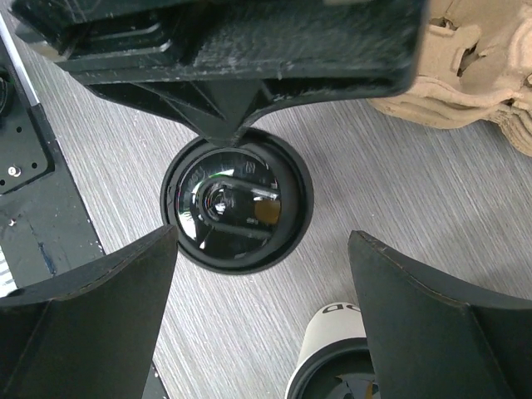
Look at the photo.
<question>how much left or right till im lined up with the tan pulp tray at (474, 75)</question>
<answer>Right by 6.0 inches.</answer>
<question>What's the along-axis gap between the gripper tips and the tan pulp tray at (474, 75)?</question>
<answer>5.4 inches.</answer>
